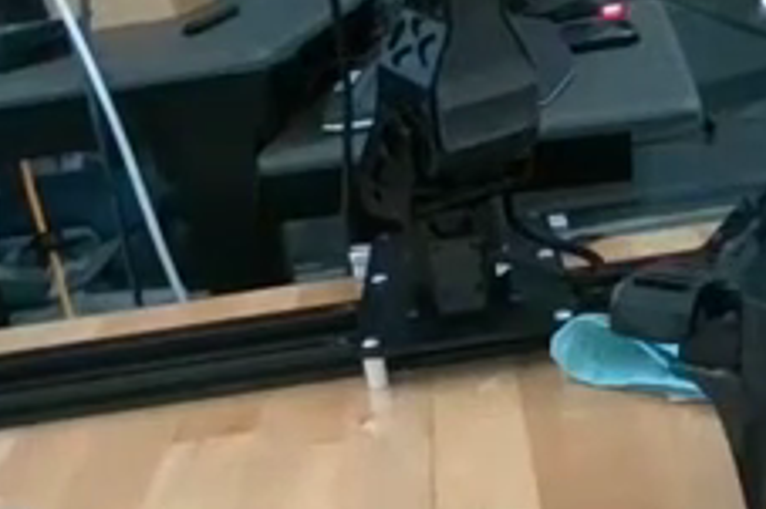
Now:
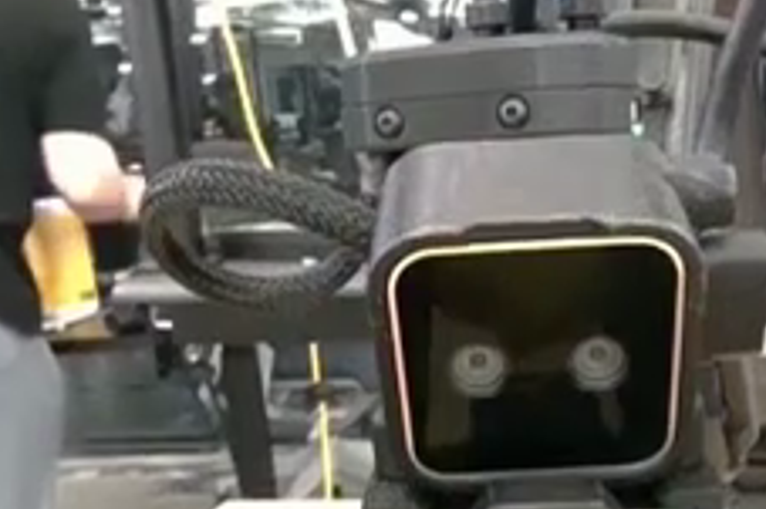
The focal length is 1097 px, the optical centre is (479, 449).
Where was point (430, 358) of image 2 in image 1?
moved
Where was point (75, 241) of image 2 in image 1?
out of view
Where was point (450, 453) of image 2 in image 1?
moved
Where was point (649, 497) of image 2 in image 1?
moved
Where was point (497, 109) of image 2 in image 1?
moved
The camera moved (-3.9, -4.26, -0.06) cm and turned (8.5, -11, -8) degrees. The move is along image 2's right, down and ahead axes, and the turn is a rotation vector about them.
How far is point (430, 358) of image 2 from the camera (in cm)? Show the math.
In image 1: it moved, so can't triangulate
Depth: about 16.1 cm
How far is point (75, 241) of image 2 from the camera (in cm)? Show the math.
In image 1: out of view, so can't triangulate
Depth: about 205.5 cm
